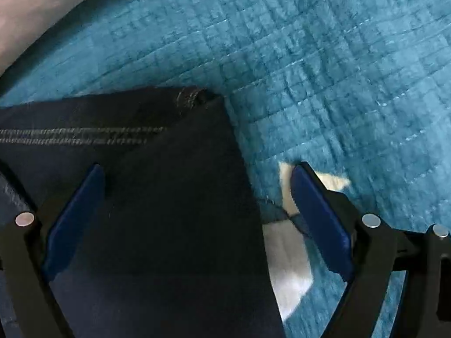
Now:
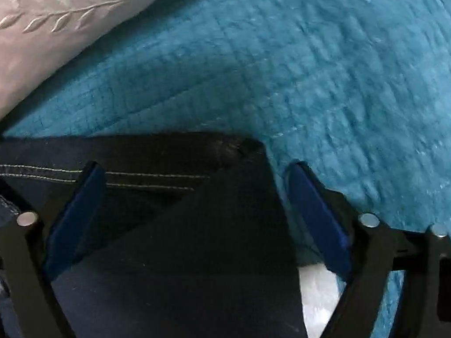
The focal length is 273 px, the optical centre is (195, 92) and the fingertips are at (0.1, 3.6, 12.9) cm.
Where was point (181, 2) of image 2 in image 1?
out of view
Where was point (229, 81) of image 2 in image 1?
[191, 40]
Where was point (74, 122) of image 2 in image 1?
[54, 87]
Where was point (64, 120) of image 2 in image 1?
[46, 86]
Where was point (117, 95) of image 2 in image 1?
[92, 60]
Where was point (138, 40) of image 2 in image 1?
[112, 10]
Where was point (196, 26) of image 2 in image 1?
out of view
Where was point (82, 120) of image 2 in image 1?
[62, 85]
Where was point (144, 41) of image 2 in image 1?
[117, 11]
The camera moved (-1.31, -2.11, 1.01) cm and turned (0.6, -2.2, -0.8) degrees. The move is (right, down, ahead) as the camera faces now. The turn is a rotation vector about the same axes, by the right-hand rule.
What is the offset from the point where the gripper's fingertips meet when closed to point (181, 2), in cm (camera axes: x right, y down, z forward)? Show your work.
Match in image 1: out of view, so can't triangulate
Depth by eye: about 15.1 cm
Right of the camera: about -0.8 cm
Down from the camera: about -5.2 cm
From the fingertips = (right, down, depth) - fingertips = (-0.8, -5.2, 15.1) - (0.1, 3.6, 12.9) = (-0.9, -8.8, 2.2) cm
Is that point where the fingertips would close? no
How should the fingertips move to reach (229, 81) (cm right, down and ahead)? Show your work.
Match in image 1: (191, 40)
Lens distortion: small
With the camera's turn undone = (191, 40) rotated by (-0.6, 2.2, 0.8) degrees = (202, 43)
Parallax in y = 43 - 81 = -38 px
Pixels from centre = 43 - 92 = -49 px
Depth = (focal length * move down - pixels from centre * move ahead) / parallax = (273 * (-2.11) - (-49) * 1.01) / (-38) = (-576.03 - (-49.49)) / (-38) = -526.54 / (-38) = 13.9 cm
Right of the camera = (x - centre x) * depth / focal length = (229 - 195) * 13.9 / 273 = 1.7 cm
Down from the camera = (y - centre y) * depth / focal length = (81 - 92) * 13.9 / 273 = -0.6 cm
From the fingertips = (right, down, depth) - fingertips = (1.7, -0.6, 13.9) - (0.1, 3.6, 12.9) = (1.6, -4.2, 1.0) cm
Is that point where the fingertips would close? no
